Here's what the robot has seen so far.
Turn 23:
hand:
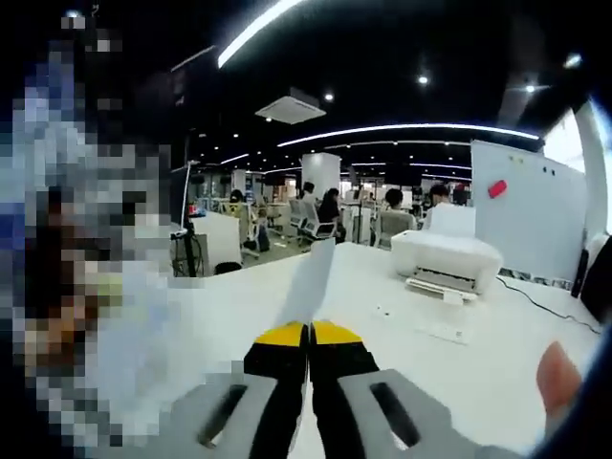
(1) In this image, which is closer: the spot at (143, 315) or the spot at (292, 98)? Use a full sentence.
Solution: The spot at (143, 315) and the spot at (292, 98) differ in depth, and the closer of them is the spot at (143, 315).
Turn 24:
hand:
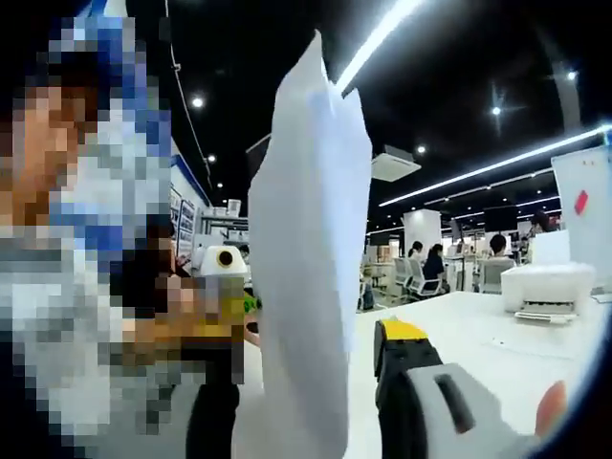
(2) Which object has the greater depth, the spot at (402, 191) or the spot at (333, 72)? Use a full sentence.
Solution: Of the spot at (402, 191) and the spot at (333, 72), the more distant from the viewpoint is the spot at (402, 191).
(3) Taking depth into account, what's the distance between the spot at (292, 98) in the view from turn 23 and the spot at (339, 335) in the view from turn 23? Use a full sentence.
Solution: distance from the spot at (292, 98) in the view from turn 23 to the spot at (339, 335) in the view from turn 23 is roughly 3221 mm
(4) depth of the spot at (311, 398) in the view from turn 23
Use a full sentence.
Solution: Measured from the camera, the spot at (311, 398) in the view from turn 23 is 221 mm away.
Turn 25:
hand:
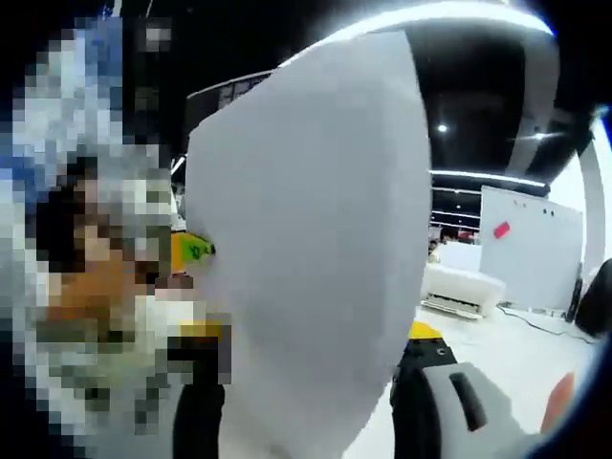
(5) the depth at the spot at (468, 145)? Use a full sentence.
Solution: From the viewpoint of this photo, the spot at (468, 145) is 2246 mm away.
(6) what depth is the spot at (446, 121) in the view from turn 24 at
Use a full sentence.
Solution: From the lens, the spot at (446, 121) in the view from turn 24 is about 2081 mm away.
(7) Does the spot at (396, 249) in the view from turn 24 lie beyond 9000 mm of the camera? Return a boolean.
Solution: False
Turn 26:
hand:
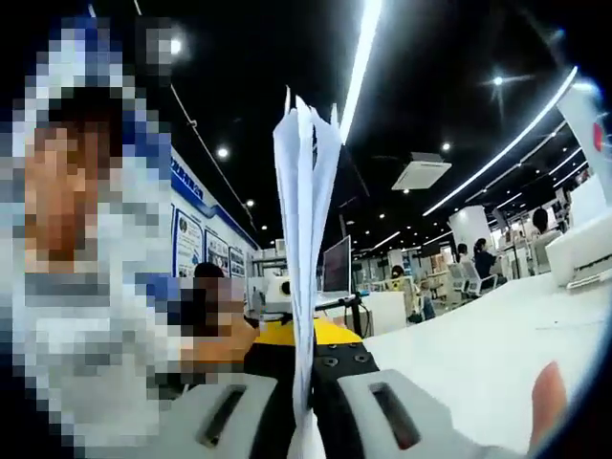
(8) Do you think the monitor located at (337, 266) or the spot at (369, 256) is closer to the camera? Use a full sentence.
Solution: Comparing the monitor located at (337, 266) with the spot at (369, 256), the nearer to the camera is the monitor located at (337, 266).
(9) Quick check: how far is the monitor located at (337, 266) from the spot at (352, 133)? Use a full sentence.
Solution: Measured point to point, the monitor located at (337, 266) and the spot at (352, 133) are 2244 mm apart.
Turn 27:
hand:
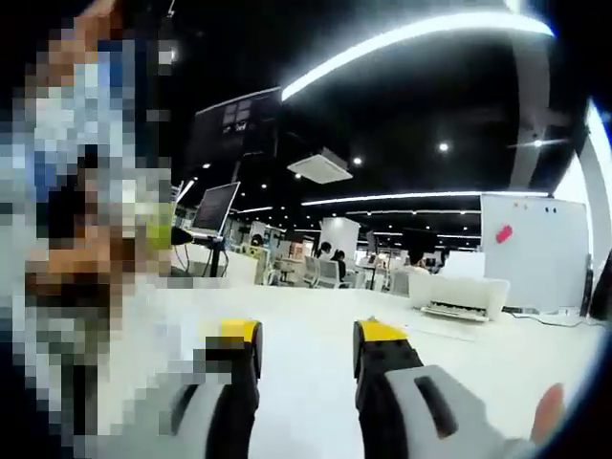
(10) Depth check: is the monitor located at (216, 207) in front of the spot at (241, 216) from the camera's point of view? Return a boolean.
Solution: True
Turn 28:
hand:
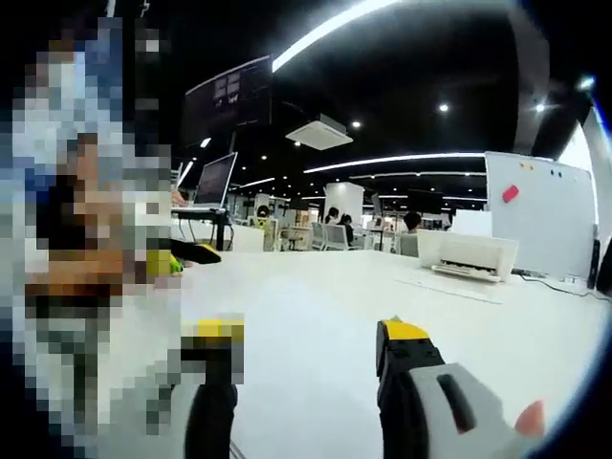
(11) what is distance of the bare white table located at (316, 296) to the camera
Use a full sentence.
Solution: From the lens, the bare white table located at (316, 296) is about 330 mm away.
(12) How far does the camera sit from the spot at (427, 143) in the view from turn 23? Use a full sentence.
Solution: The distance between the camera and the spot at (427, 143) in the view from turn 23 comes out to 4195 mm.
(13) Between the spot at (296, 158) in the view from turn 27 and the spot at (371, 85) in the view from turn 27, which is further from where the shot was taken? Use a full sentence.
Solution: For the spot at (371, 85) in the view from turn 27 versus the spot at (296, 158) in the view from turn 27, the deeper object is the spot at (296, 158) in the view from turn 27.
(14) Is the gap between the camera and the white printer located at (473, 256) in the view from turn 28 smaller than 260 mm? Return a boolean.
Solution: False
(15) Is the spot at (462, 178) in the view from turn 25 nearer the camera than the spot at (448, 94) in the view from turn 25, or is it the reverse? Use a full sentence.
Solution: Between the spot at (462, 178) in the view from turn 25 and the spot at (448, 94) in the view from turn 25, the one that comes first in depth is the spot at (448, 94) in the view from turn 25.
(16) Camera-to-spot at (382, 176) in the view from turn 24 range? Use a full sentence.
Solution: The distance between the lens and the spot at (382, 176) in the view from turn 24 is 3568 mm.
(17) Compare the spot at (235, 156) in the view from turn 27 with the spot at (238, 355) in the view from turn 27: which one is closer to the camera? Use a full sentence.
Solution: Comparing the spot at (235, 156) in the view from turn 27 and the spot at (238, 355) in the view from turn 27, the smaller distance from the camera belongs to the spot at (238, 355) in the view from turn 27.
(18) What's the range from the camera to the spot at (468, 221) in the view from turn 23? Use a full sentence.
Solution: The camera is separated from the spot at (468, 221) in the view from turn 23 by 697 mm.
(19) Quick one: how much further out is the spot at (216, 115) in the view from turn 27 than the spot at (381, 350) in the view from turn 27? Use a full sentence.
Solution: The spot at (216, 115) in the view from turn 27 is more remote from the camera than the spot at (381, 350) in the view from turn 27 by 791 mm.
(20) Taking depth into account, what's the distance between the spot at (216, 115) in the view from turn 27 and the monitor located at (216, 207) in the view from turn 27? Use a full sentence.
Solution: The real-world distance between the spot at (216, 115) in the view from turn 27 and the monitor located at (216, 207) in the view from turn 27 is approximately 523 mm.
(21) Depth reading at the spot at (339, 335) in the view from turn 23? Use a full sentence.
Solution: The distance from the camera to the spot at (339, 335) in the view from turn 23 is 94 mm.
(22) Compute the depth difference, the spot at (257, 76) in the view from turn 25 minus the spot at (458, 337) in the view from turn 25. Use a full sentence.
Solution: Relative to the camera, the spot at (257, 76) in the view from turn 25 is deeper than the spot at (458, 337) in the view from turn 25 by 285 mm.
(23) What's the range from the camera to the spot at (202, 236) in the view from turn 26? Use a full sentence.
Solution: The distance between the lens and the spot at (202, 236) in the view from turn 26 is 2588 mm.
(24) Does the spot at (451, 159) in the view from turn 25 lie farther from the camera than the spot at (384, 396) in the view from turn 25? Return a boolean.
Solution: True
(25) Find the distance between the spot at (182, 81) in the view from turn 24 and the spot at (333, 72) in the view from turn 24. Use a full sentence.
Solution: The vector from the spot at (182, 81) in the view from turn 24 to the spot at (333, 72) in the view from turn 24 has a length of 1813 mm.
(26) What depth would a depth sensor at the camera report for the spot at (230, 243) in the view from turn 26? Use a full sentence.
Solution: From where the picture was taken, the spot at (230, 243) in the view from turn 26 is about 3707 mm away.
